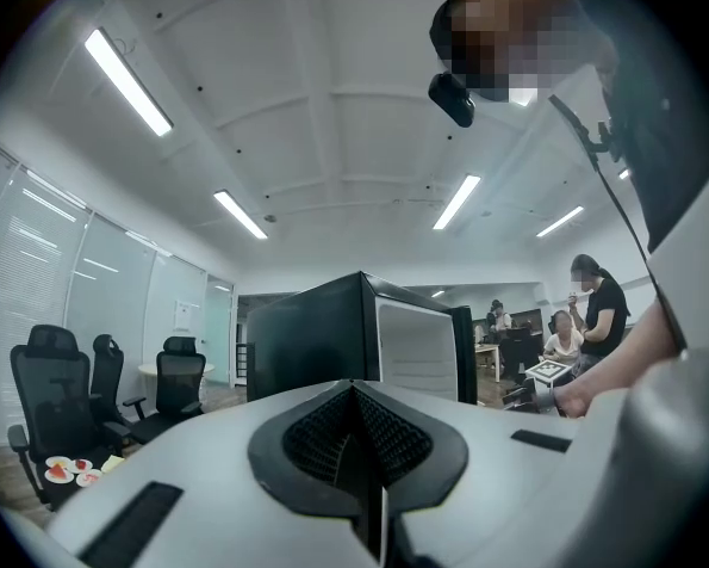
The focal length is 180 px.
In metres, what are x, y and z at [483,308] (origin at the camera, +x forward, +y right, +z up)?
(4.106, 3.346, -0.604)

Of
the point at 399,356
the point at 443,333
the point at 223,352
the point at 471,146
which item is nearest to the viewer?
the point at 443,333

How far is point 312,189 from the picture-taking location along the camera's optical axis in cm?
309.6

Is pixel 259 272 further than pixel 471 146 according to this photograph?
Yes

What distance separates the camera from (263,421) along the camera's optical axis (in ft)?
0.189

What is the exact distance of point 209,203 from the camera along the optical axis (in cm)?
258.4

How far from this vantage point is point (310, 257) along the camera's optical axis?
12.826 ft

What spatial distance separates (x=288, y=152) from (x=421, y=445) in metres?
3.214

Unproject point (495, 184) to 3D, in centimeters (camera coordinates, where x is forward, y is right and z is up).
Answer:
(265.5, 261.4, 187.4)

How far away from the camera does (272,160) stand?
239.5cm

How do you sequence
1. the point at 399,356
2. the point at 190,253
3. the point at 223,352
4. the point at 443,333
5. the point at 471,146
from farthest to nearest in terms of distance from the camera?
the point at 223,352 > the point at 190,253 > the point at 471,146 > the point at 399,356 > the point at 443,333

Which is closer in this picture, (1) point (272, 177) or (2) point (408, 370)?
(2) point (408, 370)

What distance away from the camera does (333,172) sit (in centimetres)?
277.3

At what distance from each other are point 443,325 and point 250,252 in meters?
4.568

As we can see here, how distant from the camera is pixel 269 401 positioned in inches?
2.99

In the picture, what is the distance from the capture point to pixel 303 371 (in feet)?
0.657

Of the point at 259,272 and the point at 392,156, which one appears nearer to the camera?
the point at 392,156

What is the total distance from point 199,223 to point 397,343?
4.092 m

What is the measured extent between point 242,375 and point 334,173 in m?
4.693

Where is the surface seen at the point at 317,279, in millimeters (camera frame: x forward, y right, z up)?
(3784, -788, 91)

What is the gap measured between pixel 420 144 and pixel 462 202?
1.075m

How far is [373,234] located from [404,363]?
12.373 feet

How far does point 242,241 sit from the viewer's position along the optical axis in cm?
378.5
